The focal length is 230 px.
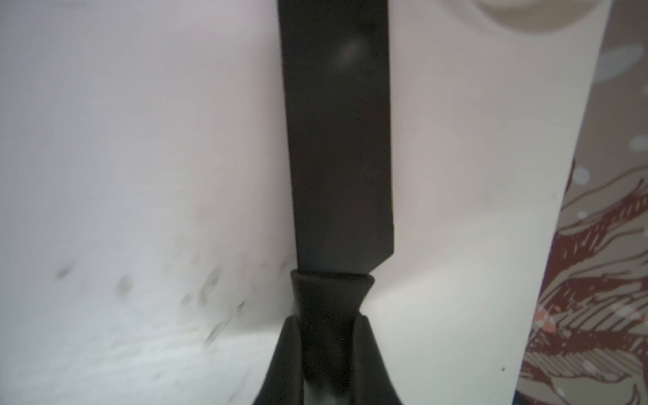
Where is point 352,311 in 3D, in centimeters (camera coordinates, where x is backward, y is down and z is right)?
(-7.9, 3.6, 1.0)

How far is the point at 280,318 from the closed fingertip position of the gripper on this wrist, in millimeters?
20

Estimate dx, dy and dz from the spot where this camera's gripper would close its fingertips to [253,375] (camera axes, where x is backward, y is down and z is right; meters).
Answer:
(-0.006, 0.022, -0.031)

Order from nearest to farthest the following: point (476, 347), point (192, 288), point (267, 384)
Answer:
point (267, 384)
point (192, 288)
point (476, 347)

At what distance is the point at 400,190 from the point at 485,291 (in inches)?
3.61

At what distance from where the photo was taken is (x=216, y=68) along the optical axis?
0.07 meters

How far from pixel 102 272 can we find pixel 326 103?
0.295ft

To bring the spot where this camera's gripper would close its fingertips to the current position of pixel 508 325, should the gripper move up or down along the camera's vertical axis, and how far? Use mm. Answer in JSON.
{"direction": "down", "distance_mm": 28}

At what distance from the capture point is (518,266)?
143 millimetres

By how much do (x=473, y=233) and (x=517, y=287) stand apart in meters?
0.06

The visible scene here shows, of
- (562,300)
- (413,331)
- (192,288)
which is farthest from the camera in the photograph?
(562,300)

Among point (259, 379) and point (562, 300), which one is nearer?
point (259, 379)

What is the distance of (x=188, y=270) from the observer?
0.270ft

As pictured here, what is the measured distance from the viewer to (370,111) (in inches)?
3.22

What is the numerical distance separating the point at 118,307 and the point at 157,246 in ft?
0.08

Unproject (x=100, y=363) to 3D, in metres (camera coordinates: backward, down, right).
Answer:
(-0.080, 0.053, -0.078)

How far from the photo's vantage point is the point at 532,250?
0.472ft

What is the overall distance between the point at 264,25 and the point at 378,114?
1.82 inches

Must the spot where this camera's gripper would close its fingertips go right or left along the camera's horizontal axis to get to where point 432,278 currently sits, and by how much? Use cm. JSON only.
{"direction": "right", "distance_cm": 5.8}

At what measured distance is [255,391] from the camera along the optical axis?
0.10m

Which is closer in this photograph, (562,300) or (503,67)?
(503,67)

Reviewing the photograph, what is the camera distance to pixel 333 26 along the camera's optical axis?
74mm

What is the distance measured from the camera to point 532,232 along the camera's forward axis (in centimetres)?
14.0

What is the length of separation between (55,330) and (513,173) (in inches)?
8.01

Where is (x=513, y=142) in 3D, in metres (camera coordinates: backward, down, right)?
(-0.117, -0.029, 0.099)

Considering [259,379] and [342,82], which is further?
[259,379]

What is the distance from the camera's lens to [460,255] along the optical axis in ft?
0.41
